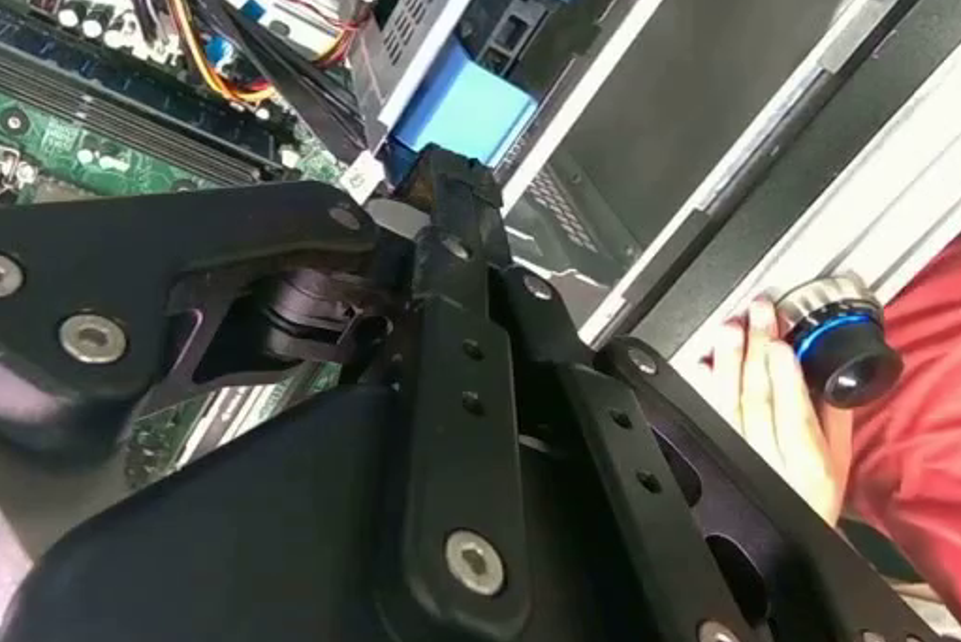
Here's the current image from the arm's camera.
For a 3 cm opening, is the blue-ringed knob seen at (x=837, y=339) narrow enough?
Nope
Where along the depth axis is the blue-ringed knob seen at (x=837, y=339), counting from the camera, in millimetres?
422 mm
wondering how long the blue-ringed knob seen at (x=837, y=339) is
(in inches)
3.0 in
